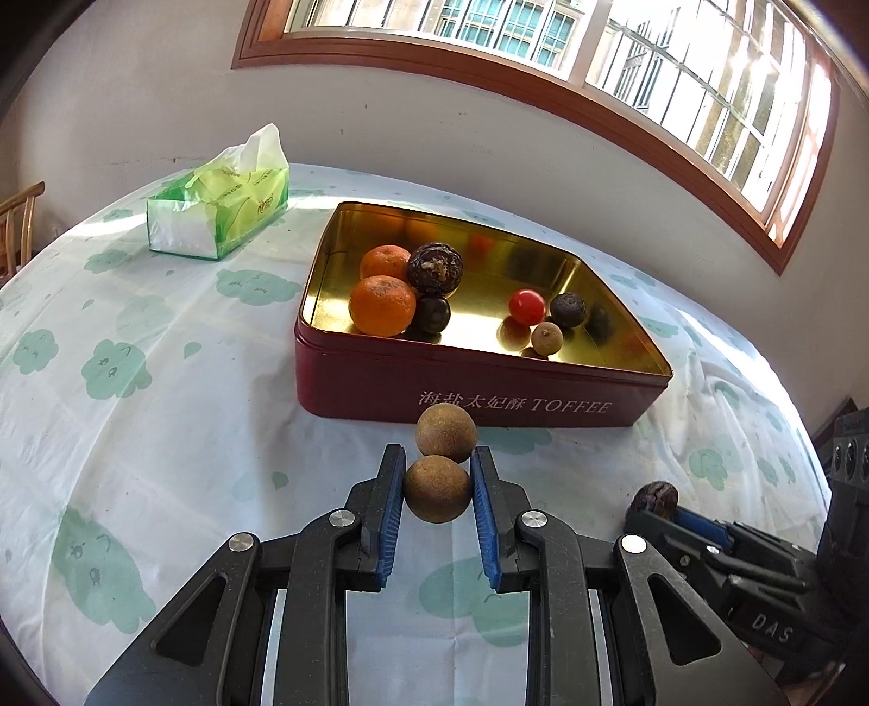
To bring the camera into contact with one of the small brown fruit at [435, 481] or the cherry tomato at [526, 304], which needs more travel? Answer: the cherry tomato
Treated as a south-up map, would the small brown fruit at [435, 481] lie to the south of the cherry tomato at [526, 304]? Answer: no
